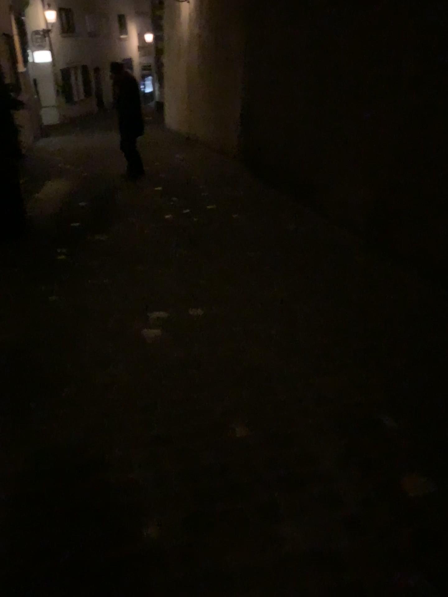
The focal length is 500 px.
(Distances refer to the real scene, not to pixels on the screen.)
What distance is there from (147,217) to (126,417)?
124 inches

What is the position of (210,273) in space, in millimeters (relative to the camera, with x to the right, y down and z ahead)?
(-96, -141, 3652)

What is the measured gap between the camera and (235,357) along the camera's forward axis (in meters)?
2.55

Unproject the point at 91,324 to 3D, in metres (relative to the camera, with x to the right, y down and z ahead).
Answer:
(-0.78, 0.19, 2.92)

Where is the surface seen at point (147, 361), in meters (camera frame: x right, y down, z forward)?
(-0.39, 0.35, 2.52)

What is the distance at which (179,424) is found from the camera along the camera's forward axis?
205cm

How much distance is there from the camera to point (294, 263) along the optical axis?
3742 millimetres

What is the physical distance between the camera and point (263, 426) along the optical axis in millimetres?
2035

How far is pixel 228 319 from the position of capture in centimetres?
294

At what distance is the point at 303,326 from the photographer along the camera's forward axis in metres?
2.82

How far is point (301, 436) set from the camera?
198 centimetres

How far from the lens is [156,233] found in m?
4.52

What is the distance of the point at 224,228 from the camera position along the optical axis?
4.68 m

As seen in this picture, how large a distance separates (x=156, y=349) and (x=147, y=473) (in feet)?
3.00
